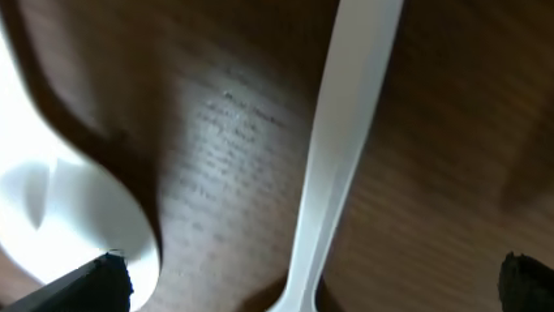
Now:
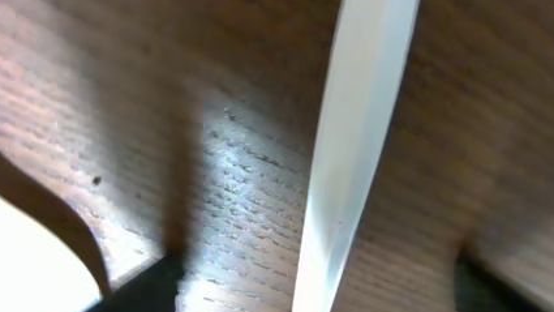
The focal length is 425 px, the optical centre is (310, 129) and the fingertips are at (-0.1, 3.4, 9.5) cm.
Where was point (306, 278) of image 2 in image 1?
[303, 236]
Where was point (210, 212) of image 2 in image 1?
[221, 169]
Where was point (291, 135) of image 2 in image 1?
[296, 100]
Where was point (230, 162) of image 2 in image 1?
[240, 122]
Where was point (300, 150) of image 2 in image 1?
[304, 116]
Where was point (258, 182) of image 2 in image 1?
[264, 141]
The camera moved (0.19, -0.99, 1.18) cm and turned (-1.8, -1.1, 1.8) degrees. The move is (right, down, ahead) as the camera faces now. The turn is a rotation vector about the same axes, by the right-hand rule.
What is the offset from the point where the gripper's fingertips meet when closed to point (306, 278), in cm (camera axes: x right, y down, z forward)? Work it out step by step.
Same point in image 1: (303, 236)
Lens distortion: small
Without the rotation = (303, 236) rotated by (1.8, 1.1, -1.8) degrees = (314, 222)
Parallax in y = 222 - 278 = -56 px
Pixels from centre = 222 - 129 = 93 px
Depth = (focal length * move down - pixels from centre * move ahead) / parallax = (425 * (-0.99) - 93 * 1.18) / (-56) = (-420.75 - 109.74) / (-56) = -530.49 / (-56) = 9.5 cm
Right of the camera = (x - centre x) * depth / focal length = (306 - 310) * 9.5 / 425 = -0.1 cm
Down from the camera = (y - centre y) * depth / focal length = (278 - 129) * 9.5 / 425 = 3.3 cm
From the fingertips = (right, down, depth) - fingertips = (-0.1, 3.3, 9.5) - (-0.1, 3.4, 9.5) = (0.0, -0.1, 0.0) cm
Would the fingertips close on that exact spot? yes
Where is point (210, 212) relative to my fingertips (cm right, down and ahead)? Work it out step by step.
Same point in image 1: (221, 169)
Lens distortion: small
Without the rotation = (221, 169) rotated by (1.8, 1.1, -1.8) degrees = (231, 158)
Parallax in y = 158 - 212 = -54 px
Pixels from centre = 158 - 129 = 29 px
Depth = (focal length * move down - pixels from centre * move ahead) / parallax = (425 * (-0.99) - 29 * 1.18) / (-54) = (-420.75 - 34.22) / (-54) = -454.97 / (-54) = 8.4 cm
Right of the camera = (x - centre x) * depth / focal length = (210 - 310) * 8.4 / 425 = -2.0 cm
Down from the camera = (y - centre y) * depth / focal length = (212 - 129) * 8.4 / 425 = 1.6 cm
From the fingertips = (right, down, depth) - fingertips = (-2.0, 1.6, 8.4) - (-0.1, 3.4, 9.5) = (-1.9, -1.8, -1.1) cm
Would the fingertips close on that exact spot? no
